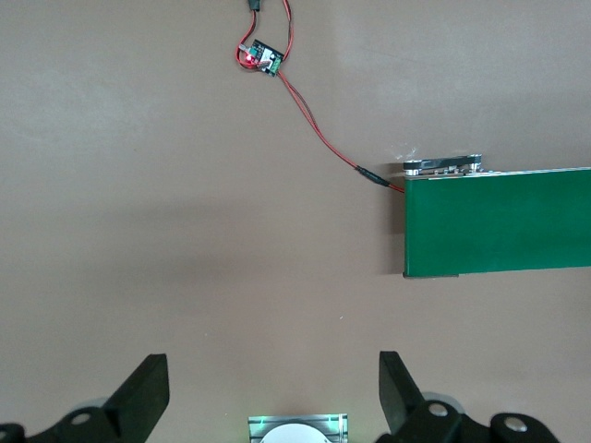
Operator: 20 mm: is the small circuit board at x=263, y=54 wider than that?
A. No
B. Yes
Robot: B. Yes
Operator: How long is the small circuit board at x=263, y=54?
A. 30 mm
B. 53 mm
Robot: B. 53 mm
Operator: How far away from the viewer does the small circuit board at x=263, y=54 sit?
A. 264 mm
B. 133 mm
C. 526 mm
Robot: C. 526 mm
